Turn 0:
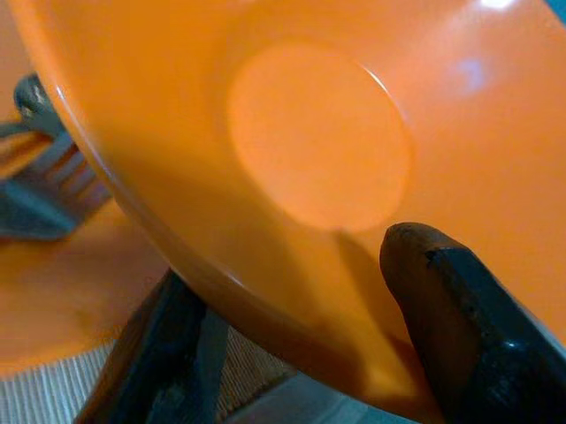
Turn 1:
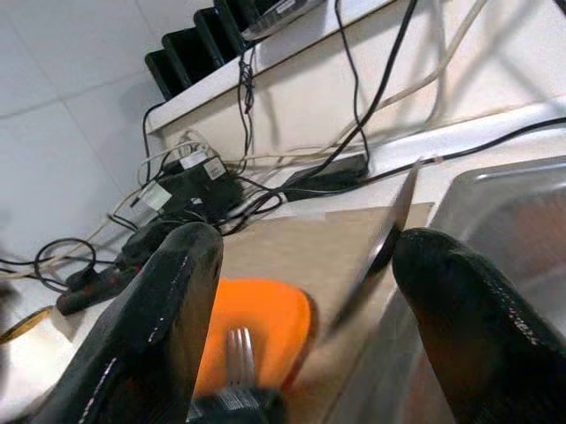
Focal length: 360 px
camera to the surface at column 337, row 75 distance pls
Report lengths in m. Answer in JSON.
{"estimate_m": 0.500}
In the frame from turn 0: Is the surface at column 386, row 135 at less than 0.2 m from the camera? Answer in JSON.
{"estimate": true}
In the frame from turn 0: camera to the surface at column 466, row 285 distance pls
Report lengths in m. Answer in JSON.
{"estimate_m": 0.066}
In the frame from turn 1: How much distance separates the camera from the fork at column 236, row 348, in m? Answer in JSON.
{"estimate_m": 0.280}
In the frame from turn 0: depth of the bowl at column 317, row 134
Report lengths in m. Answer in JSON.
{"estimate_m": 0.145}
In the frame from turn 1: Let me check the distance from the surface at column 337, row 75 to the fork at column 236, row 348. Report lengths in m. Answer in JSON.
{"estimate_m": 0.388}
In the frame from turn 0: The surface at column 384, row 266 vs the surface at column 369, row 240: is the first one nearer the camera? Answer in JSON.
{"estimate": true}
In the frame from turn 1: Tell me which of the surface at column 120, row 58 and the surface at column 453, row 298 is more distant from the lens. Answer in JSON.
{"estimate": "surface at column 120, row 58"}
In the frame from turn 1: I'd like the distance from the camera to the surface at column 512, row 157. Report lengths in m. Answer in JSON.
{"estimate_m": 0.389}
